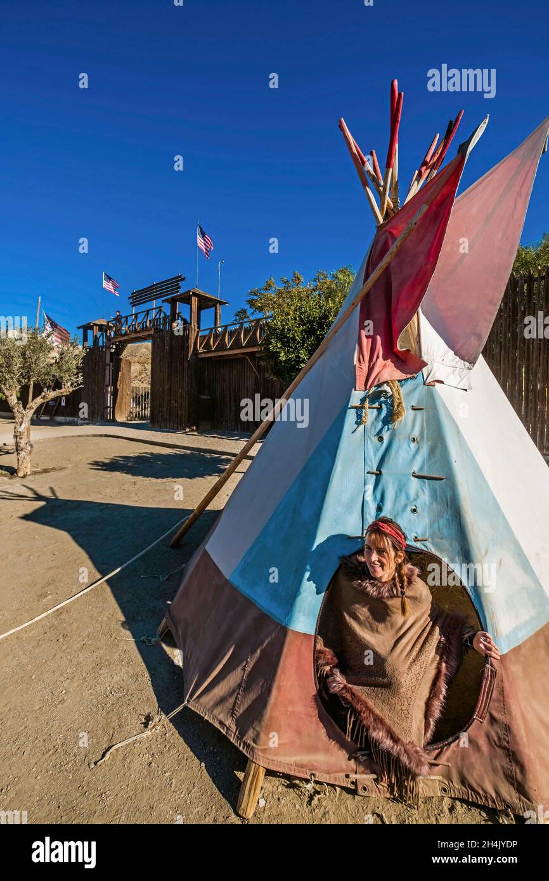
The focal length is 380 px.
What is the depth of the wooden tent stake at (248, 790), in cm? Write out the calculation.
Endpoints: (257, 764), (242, 819)
Physical size ≈ 34.1 cm
Size in the image = √((257 - 242)² + (819 - 764)²) = 57 px
Distance from the camera = focal length · physical size / size in the image = 380 · 34.1 / 57 = 227.3 cm
